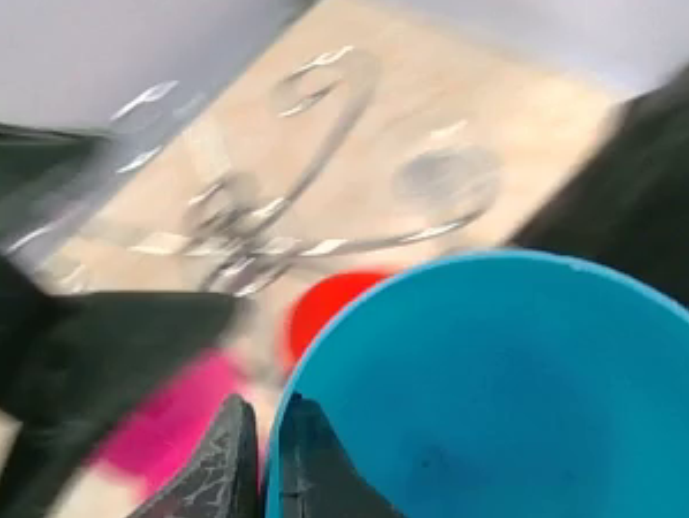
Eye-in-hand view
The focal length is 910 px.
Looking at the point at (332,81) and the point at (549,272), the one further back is the point at (332,81).
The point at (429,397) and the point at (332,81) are 33.0 inches apart.
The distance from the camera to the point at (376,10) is 40.6 inches.
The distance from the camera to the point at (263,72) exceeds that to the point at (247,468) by 35.8 inches.
